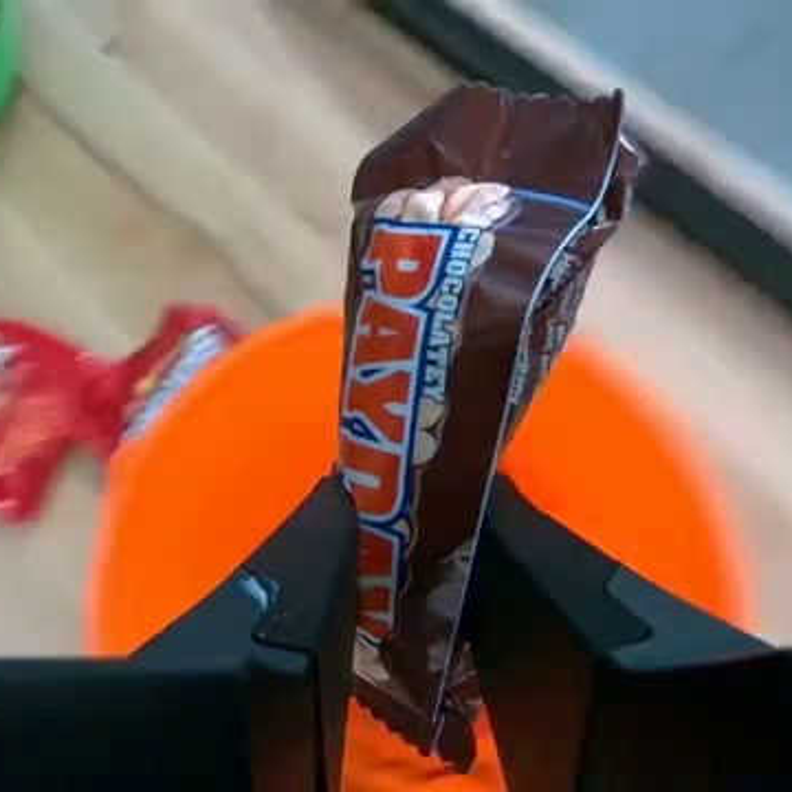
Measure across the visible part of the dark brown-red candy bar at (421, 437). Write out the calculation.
Physical size ≈ 8.0 cm
Edges: (355, 676), (518, 96)
Apparent size = √((518 − 355)² + (676 − 96)²) = 602 px
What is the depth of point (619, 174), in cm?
8.7
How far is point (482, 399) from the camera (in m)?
0.085
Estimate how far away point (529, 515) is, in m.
0.089
